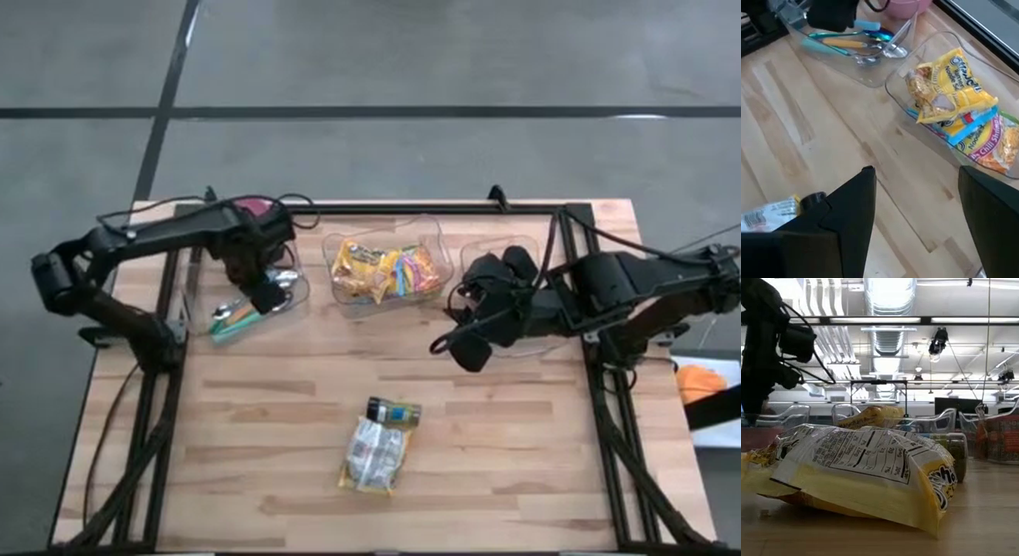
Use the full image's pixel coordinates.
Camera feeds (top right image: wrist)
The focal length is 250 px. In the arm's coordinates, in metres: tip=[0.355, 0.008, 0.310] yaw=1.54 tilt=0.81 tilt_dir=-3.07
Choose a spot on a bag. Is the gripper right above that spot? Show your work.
Bag: pixel (761, 216)
Going straight down, the gripper lands at: (925, 237)
Offset right in the picture ≈ -0.244 m
Offset up in the picture ≈ 0.025 m
Picture right, in the arm's axes = (cos(yaw), sin(yaw)) = (cos(1.54), sin(1.54)) = (0.031, 1.000)
Picture up, in the arm's axes = (-sin(yaw), cos(yaw)) = (-1.000, 0.031)
Move = offset right · picture right + offset up · picture up = -0.244 · (0.031, 1.000) + 0.025 · (-1.000, 0.031) = (-0.033, -0.243) m
New position = tip + move = (0.355, 0.008) + (-0.033, -0.243) = (0.322, -0.235) m
Distance to move = √((-0.033)² + (-0.243)²) = 0.245 m
Lined up (within 0.02 m)? 0.245 ≥ 0.02, so no
